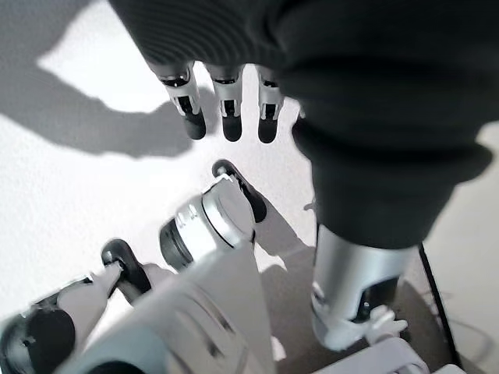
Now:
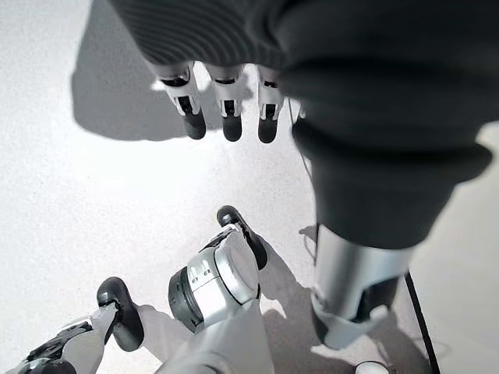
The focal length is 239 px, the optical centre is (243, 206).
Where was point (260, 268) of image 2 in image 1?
[257, 220]
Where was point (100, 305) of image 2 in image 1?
[105, 264]
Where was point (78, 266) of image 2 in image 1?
[78, 231]
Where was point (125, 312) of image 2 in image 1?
[131, 271]
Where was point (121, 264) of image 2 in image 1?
[121, 225]
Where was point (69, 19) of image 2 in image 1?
out of view
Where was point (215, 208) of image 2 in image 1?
[210, 164]
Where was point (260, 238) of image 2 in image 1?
[260, 194]
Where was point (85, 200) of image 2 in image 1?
[75, 163]
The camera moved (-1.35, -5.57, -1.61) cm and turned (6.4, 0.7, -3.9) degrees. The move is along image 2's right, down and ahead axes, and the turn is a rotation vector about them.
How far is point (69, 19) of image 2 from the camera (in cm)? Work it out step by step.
In image 1: out of view, so can't triangulate
Estimated depth ≈ 71.5 cm
